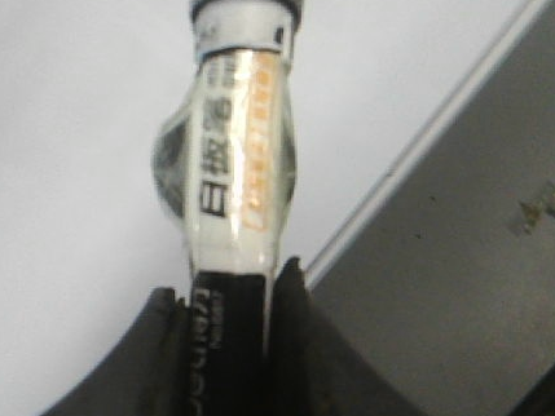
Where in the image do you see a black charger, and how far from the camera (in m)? I'd need a view that shows the black charger, and this one doesn't.
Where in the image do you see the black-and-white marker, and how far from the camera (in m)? <238, 167>, 0.11 metres
